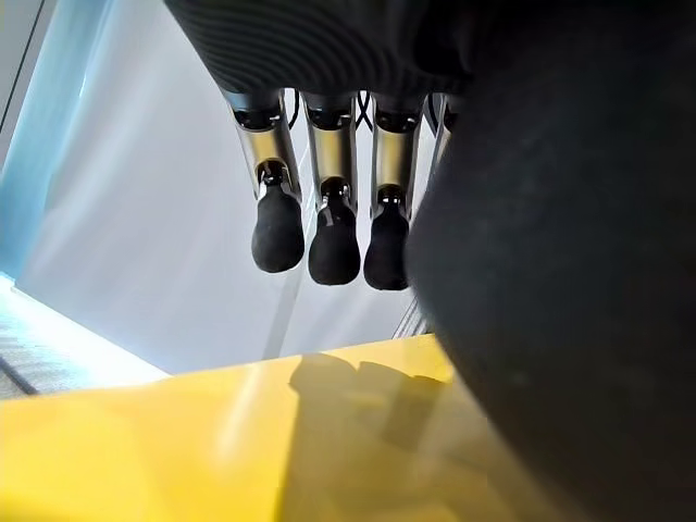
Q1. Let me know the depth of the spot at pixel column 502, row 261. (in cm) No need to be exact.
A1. 6 cm

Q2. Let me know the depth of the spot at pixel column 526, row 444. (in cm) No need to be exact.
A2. 8 cm

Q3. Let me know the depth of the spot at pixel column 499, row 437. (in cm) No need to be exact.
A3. 9 cm

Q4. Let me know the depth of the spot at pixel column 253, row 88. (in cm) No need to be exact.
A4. 9 cm

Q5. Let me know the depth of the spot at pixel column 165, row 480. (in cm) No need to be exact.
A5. 8 cm

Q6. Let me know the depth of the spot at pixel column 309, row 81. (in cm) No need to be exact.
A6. 8 cm

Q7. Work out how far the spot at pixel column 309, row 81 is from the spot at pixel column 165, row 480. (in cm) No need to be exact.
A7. 10 cm

